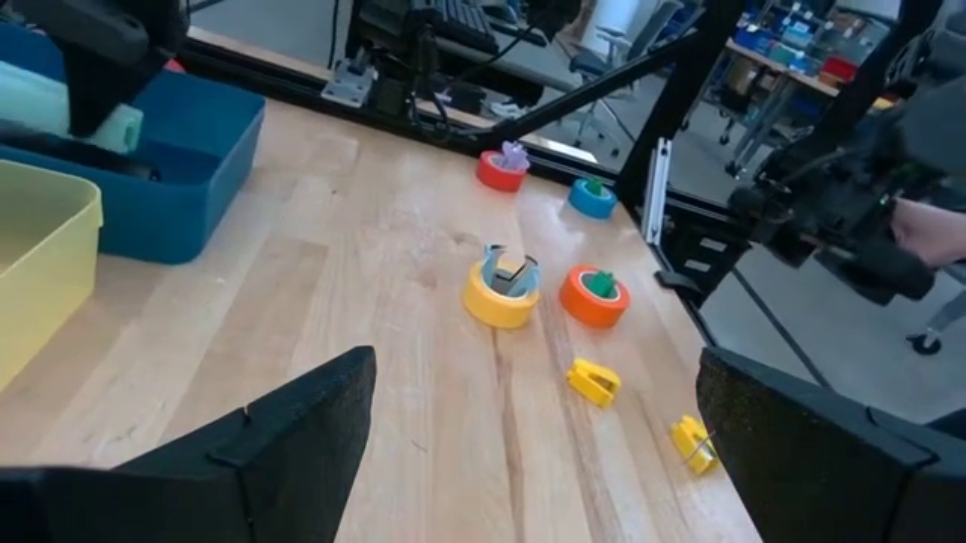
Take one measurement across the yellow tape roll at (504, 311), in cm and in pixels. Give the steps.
Real size ≈ 5.8 cm
Edge pixels: (466, 284), (529, 316)
Size in pixels = √((529 − 466)² + (316 − 284)²) = 71 px
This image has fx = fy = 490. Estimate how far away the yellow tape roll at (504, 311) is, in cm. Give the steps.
Depth = focal length × real size ÷ size in pixels = 490 × 5.8 ÷ 71 = 40.0 cm
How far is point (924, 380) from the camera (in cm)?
243.3
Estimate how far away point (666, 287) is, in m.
0.555
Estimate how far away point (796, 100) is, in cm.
361.5
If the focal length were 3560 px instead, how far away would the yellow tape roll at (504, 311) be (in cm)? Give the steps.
Depth = focal length × real size ÷ size in pixels = 3560 × 5.8 ÷ 71 = 290.8 cm
